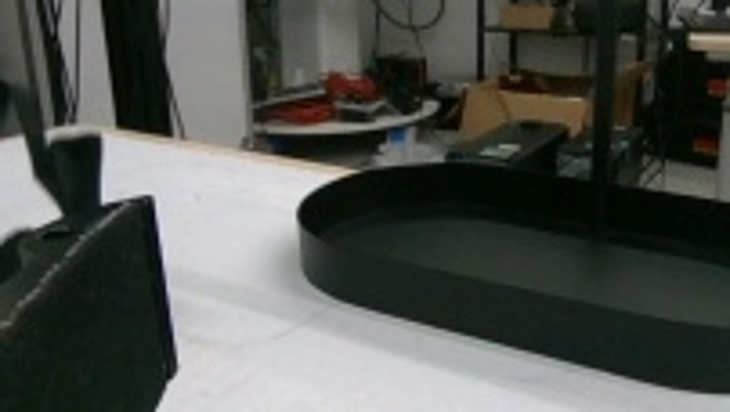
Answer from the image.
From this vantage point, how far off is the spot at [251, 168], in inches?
approximately 25.2 in
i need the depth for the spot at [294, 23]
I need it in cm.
approximately 328.7 cm
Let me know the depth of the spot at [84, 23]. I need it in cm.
approximately 184.8 cm
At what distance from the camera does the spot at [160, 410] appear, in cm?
approximately 31.3 cm
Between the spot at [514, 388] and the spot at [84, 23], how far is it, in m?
approximately 1.750 m
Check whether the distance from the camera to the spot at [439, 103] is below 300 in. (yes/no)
yes
